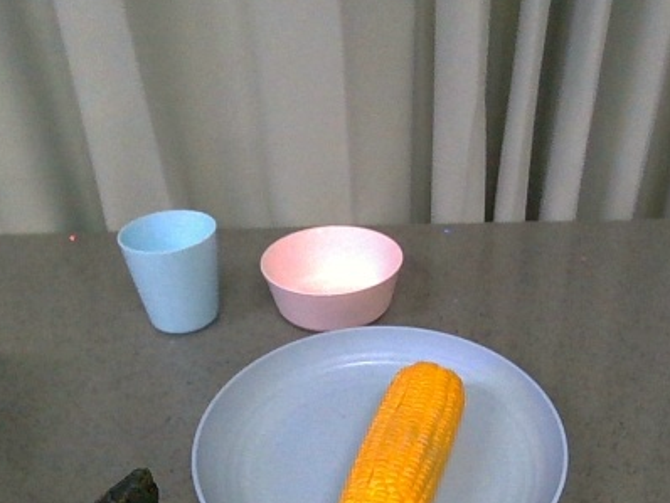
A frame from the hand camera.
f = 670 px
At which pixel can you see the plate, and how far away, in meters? 278,428, 0.44 m
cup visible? yes
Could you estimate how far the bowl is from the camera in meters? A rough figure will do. 0.60 m
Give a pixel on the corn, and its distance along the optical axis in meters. 398,470, 0.35 m
